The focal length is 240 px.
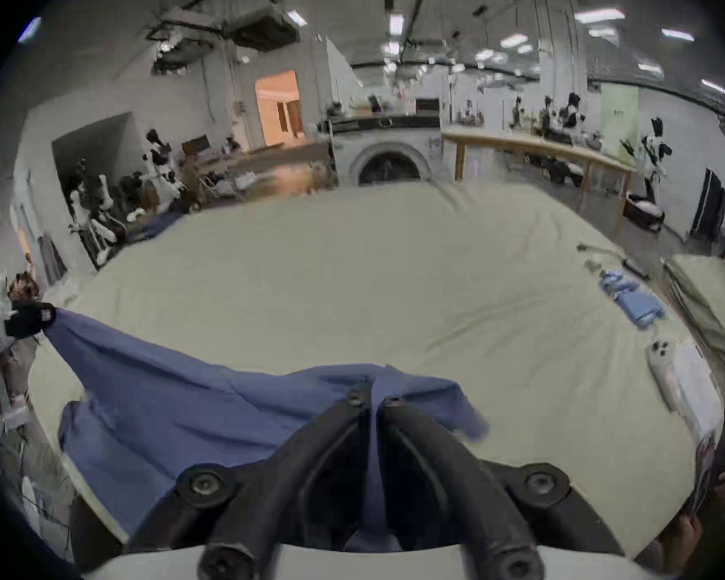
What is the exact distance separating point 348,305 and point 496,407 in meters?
0.264

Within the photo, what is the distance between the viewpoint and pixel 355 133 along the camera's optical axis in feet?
3.551

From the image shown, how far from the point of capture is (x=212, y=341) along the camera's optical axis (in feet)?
1.158

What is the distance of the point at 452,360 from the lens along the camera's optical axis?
291mm

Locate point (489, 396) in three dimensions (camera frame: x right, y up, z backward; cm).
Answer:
(15.0, -12.9, -24.4)

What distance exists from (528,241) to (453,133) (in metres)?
0.920

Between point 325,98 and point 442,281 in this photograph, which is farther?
point 325,98

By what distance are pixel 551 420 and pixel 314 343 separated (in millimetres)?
333

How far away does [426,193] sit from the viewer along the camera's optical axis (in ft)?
2.522

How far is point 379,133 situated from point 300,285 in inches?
40.88

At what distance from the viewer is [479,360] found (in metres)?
0.283

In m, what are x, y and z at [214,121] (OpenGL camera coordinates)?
(-3.339, 3.685, -3.785)

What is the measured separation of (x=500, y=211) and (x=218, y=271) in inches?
31.38

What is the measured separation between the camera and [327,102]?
4.078m

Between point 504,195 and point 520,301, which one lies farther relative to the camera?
point 504,195

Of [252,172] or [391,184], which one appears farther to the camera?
[252,172]

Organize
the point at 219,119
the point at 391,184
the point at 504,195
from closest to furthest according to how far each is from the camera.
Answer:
1. the point at 504,195
2. the point at 391,184
3. the point at 219,119

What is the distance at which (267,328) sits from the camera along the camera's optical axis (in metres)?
0.366

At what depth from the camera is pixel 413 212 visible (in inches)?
25.60

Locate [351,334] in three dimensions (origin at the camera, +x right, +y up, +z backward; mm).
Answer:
(-16, -64, -344)

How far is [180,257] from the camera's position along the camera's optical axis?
0.624 m

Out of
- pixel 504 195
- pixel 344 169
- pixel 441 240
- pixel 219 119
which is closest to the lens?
pixel 441 240

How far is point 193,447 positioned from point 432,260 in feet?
1.619
